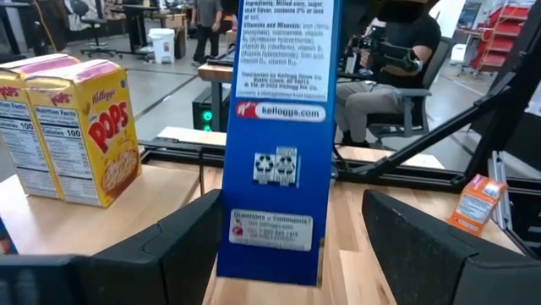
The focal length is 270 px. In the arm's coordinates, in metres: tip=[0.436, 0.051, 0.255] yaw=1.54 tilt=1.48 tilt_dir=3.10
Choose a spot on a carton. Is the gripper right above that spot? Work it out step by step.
Carton: pixel (78, 93)
Going straight down, the gripper lands at: (297, 202)
Offset right in the image ≈ -0.165 m
Offset up in the image ≈ 0.125 m
Image right, in the arm's axes = (cos(yaw), sin(yaw)) = (cos(1.54), sin(1.54)) = (0.031, 1.000)
Image up, in the arm's axes = (-sin(yaw), cos(yaw)) = (-1.000, 0.031)
Move = offset right × image right + offset up × image up = -0.165 × (0.031, 1.000) + 0.125 × (-1.000, 0.031) = (-0.130, -0.161) m
Goal = tip + move = (0.436, 0.051) + (-0.130, -0.161) = (0.306, -0.110) m
Distance to move = √((-0.130)² + (-0.161)²) = 0.207 m
Lined up (within 0.02 m)? 0.207 ≥ 0.02, so no
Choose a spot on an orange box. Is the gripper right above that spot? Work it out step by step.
Orange box: pixel (482, 194)
Going straight down, the gripper lands at: (297, 202)
Offset right in the image ≈ 0.300 m
Offset up in the image ≈ 0.236 m
Image right, in the arm's axes = (cos(yaw), sin(yaw)) = (cos(1.54), sin(1.54)) = (0.031, 1.000)
Image up, in the arm's axes = (-sin(yaw), cos(yaw)) = (-1.000, 0.031)
Move = offset right × image right + offset up × image up = 0.300 × (0.031, 1.000) + 0.236 × (-1.000, 0.031) = (-0.227, 0.307) m
Goal = tip + move = (0.436, 0.051) + (-0.227, 0.307) = (0.209, 0.358) m
Distance to move = √((-0.227)² + 0.307²) = 0.382 m
Lined up (within 0.02 m)? 0.382 ≥ 0.02, so no
